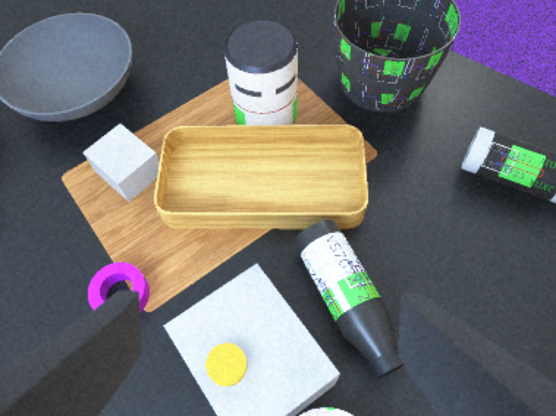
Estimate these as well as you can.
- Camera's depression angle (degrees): 61°
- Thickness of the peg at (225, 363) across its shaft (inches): 1.3 inches
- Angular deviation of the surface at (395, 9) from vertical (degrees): 8°
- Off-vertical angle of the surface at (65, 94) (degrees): 90°
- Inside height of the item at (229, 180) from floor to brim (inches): 1.2 inches
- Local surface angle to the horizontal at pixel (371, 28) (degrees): 80°
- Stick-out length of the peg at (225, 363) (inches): 0.4 inches
